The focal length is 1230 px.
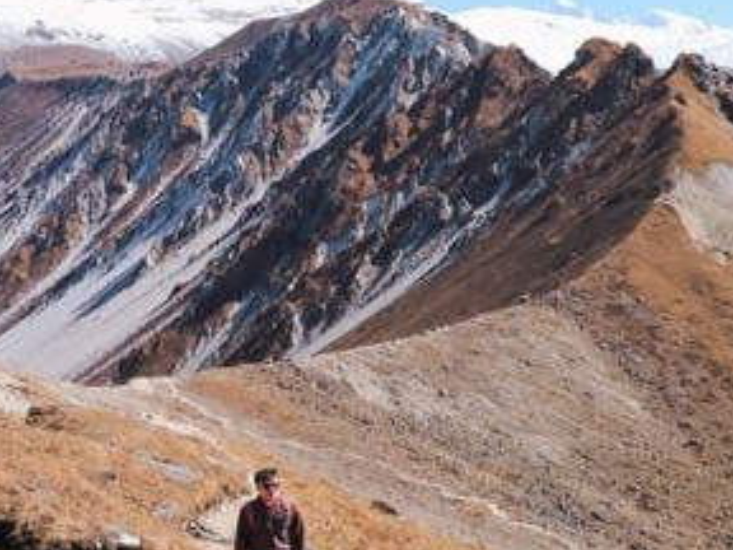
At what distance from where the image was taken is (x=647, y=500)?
52.0 m

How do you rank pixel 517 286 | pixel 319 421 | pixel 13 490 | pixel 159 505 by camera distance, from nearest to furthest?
pixel 13 490, pixel 159 505, pixel 319 421, pixel 517 286

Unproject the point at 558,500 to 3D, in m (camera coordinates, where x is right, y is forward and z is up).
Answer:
(7.61, 50.71, -9.11)

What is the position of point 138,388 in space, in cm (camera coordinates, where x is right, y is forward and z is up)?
(-1061, 5653, -528)

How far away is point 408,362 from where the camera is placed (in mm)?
59864

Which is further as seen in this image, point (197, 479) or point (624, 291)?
point (624, 291)

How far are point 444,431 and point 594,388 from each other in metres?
9.15

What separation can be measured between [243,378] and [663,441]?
19.2 meters

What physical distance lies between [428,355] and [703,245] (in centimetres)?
2276

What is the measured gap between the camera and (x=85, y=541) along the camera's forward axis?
1434 centimetres

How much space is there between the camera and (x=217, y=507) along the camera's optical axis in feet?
63.3

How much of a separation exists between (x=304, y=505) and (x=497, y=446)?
3325 centimetres

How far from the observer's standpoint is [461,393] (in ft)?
191

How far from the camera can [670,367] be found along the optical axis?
63127mm

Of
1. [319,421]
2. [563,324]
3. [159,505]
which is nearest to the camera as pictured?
[159,505]

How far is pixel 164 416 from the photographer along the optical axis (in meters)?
50.8

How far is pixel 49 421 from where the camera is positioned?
24.0 m

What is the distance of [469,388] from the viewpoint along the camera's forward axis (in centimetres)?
5858

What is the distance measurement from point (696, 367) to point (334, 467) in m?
22.3

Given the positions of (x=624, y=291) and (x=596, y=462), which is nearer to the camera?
(x=596, y=462)

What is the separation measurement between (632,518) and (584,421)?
8237mm

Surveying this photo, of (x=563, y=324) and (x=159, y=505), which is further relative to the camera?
(x=563, y=324)

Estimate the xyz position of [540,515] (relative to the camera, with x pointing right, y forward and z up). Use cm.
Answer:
(669, 4888, -940)
